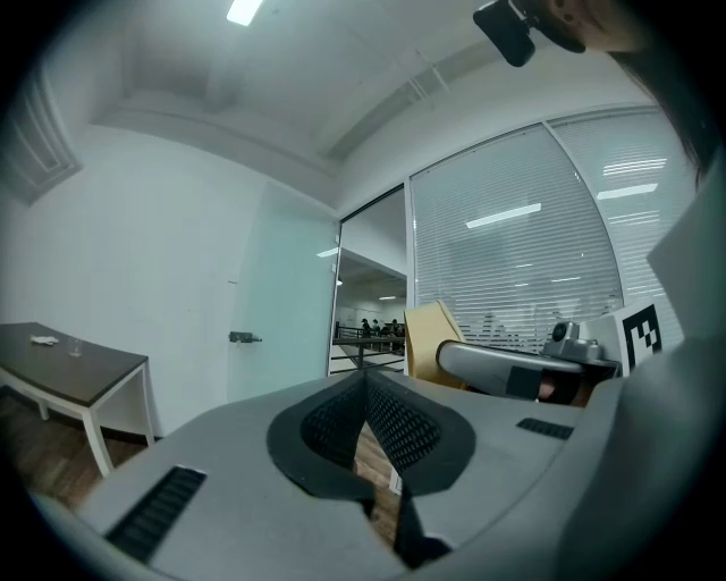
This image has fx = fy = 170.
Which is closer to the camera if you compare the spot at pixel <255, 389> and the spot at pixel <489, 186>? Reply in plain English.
Comparing the spot at pixel <255, 389> and the spot at pixel <489, 186>, the smaller distance from the camera belongs to the spot at pixel <489, 186>.

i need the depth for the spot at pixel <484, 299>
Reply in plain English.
By my estimate, the spot at pixel <484, 299> is 86 centimeters from the camera.

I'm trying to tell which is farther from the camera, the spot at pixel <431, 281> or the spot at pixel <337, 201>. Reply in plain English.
Of the two, the spot at pixel <431, 281> and the spot at pixel <337, 201>, the farther is the spot at pixel <337, 201>.

